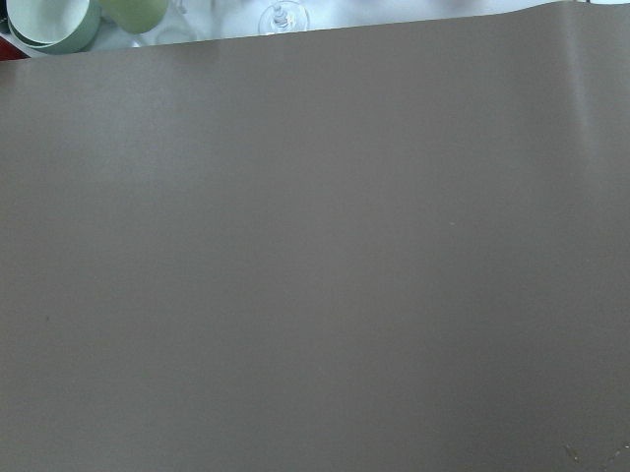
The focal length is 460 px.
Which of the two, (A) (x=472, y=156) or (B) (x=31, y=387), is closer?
(A) (x=472, y=156)

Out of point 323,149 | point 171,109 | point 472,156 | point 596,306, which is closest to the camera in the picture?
point 596,306

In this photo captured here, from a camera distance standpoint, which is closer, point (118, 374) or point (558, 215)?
point (558, 215)

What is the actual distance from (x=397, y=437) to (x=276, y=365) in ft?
0.418

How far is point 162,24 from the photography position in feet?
1.883

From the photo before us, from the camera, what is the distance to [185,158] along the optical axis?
49.9 centimetres

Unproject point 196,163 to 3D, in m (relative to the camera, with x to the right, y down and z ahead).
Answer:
(-0.129, -0.081, 0.495)

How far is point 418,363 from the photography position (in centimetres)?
41.4

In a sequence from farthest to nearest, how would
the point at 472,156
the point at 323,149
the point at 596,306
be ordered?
the point at 323,149, the point at 472,156, the point at 596,306

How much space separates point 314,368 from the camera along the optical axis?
0.432 m

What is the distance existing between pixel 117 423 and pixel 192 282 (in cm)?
15.9

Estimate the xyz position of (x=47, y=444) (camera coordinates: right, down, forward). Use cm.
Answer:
(-27.7, 21.4, 47.1)

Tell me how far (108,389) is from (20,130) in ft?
1.086

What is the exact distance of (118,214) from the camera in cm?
50.3

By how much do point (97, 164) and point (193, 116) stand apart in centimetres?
12.4

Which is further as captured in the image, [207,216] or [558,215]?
[207,216]

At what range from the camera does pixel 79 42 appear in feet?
2.088

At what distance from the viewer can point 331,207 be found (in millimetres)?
457

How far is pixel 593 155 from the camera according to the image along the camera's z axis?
41.7 centimetres

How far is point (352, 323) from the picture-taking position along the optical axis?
43.2 cm

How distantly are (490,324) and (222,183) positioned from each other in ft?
0.978

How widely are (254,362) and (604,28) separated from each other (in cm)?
46.6

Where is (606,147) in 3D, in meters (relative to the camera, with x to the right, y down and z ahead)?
(0.265, -0.083, 0.416)
